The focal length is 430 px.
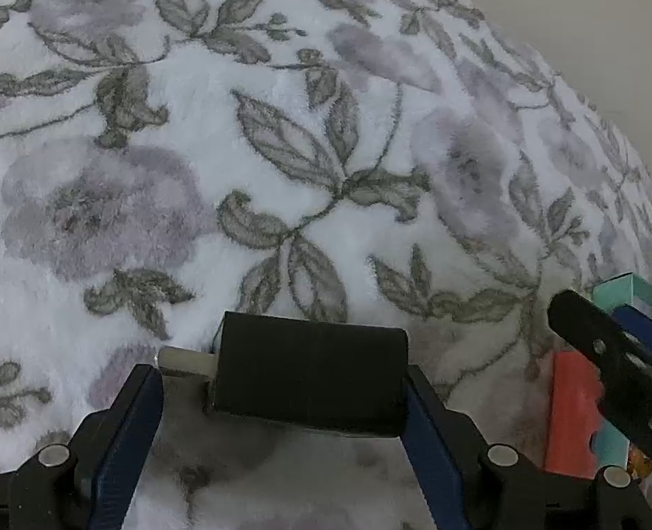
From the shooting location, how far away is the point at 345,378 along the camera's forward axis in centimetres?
11.2

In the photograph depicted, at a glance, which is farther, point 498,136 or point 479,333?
point 498,136

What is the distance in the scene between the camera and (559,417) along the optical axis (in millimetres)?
178

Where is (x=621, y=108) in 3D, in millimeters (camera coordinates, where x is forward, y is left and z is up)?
(328, -302, 152)

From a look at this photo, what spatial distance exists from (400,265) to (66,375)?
13.1cm

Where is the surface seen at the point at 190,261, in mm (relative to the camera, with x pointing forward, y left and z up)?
(138, 45, 1)

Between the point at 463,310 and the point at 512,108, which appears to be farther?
the point at 512,108

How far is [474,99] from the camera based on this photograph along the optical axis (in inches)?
9.22

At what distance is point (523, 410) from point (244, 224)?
0.154m

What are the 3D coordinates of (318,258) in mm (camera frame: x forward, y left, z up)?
(158, 3, 2)

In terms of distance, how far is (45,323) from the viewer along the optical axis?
4.41 inches

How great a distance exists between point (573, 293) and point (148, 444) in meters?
0.170

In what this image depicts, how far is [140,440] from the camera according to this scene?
3.52 inches

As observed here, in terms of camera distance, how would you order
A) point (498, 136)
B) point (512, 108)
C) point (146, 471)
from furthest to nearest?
point (512, 108), point (498, 136), point (146, 471)

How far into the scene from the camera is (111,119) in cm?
14.0

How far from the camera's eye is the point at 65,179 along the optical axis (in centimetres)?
12.7

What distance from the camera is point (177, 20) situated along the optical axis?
16.7cm

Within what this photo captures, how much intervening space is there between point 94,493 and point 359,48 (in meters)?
0.223

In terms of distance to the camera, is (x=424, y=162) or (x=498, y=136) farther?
(x=498, y=136)

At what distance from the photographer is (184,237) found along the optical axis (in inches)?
5.50

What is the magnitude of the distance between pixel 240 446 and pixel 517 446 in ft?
0.430

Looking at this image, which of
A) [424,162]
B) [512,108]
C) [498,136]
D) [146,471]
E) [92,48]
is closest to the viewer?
[146,471]

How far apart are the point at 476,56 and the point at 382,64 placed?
9.4 centimetres
